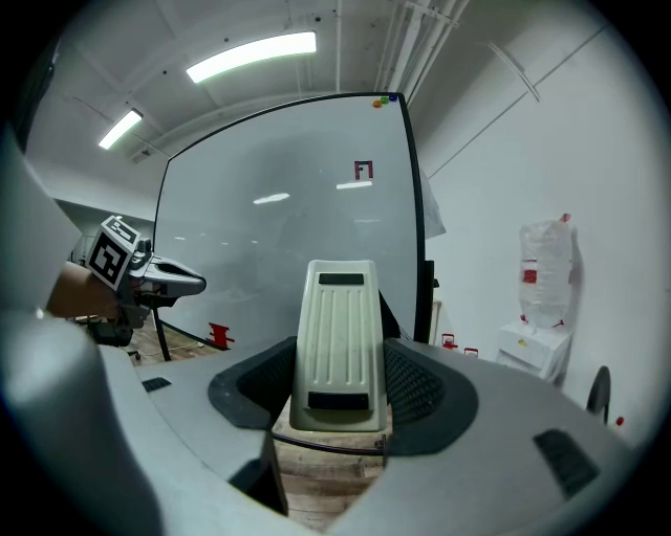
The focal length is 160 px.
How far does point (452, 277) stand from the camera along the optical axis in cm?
127.6

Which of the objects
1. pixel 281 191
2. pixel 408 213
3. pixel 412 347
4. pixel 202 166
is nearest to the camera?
pixel 412 347

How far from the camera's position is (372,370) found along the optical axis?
7.9 cm

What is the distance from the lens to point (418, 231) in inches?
14.69

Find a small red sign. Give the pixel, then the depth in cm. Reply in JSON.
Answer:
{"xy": [363, 169], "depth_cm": 39.4}

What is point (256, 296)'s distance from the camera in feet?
1.448

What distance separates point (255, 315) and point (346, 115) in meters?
0.694

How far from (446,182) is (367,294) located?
5.963ft

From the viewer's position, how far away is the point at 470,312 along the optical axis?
3.339ft

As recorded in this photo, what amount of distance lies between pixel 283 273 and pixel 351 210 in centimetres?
25.2

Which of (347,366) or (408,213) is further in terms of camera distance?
(408,213)

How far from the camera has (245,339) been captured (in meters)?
0.449

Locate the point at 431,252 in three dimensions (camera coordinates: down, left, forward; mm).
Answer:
(-115, -1058, 1632)

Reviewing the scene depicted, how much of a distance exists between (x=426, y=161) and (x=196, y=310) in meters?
2.450

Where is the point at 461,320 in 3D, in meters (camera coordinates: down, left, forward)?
(0.490, -1.050, 1.094)

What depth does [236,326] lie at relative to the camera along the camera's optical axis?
45.4 centimetres

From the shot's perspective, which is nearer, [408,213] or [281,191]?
[408,213]

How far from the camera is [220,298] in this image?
18.23 inches
